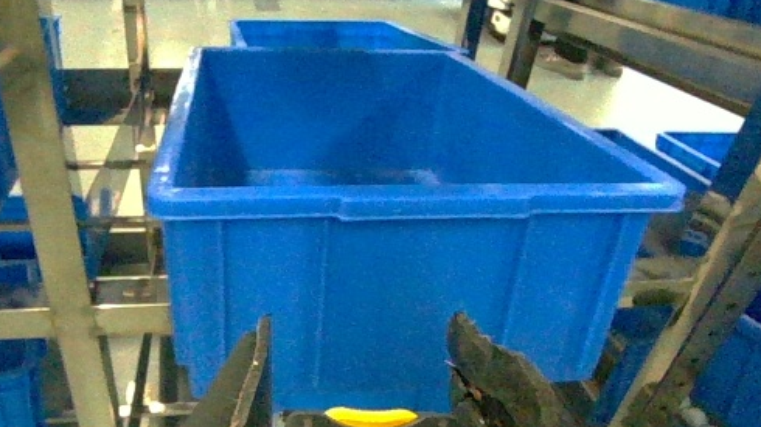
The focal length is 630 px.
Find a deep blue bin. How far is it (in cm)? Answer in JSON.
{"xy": [354, 210], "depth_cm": 38.0}
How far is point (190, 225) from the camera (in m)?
0.39
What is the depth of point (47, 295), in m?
0.57
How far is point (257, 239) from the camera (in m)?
0.40
